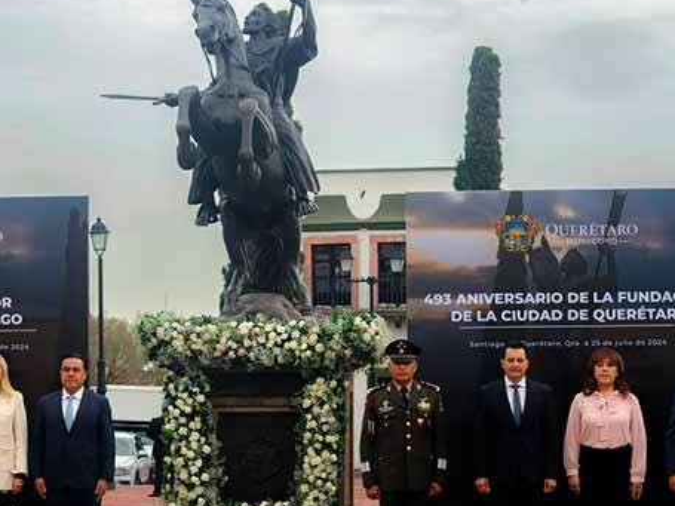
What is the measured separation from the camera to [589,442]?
34.3 feet

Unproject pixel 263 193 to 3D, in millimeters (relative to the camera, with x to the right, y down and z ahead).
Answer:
(-607, -486, 12339)

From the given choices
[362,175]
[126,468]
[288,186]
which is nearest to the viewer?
[288,186]

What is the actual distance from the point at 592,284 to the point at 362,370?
2.05 meters

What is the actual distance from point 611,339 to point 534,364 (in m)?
0.62

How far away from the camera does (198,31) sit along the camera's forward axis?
12.1 metres

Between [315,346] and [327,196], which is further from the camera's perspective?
[327,196]

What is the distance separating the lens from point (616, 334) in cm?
1144

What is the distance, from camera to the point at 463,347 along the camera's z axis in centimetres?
1134

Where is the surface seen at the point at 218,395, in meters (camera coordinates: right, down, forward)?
(-0.93, 1.11, 11.73)

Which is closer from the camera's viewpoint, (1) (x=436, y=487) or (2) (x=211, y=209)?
(1) (x=436, y=487)

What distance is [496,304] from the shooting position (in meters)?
11.4

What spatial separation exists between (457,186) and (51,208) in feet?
127

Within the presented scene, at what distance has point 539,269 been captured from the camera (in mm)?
11435

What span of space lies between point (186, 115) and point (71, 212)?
119 cm

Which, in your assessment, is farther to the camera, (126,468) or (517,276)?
(126,468)

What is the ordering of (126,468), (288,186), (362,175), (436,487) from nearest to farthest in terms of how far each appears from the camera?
(436,487), (288,186), (126,468), (362,175)

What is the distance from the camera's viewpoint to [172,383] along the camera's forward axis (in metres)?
11.7

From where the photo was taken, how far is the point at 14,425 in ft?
34.8

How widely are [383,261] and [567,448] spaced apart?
35.9 m

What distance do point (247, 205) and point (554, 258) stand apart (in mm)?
2601

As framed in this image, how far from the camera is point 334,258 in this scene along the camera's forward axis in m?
46.6

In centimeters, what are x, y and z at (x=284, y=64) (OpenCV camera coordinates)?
(-45, -160, 1284)
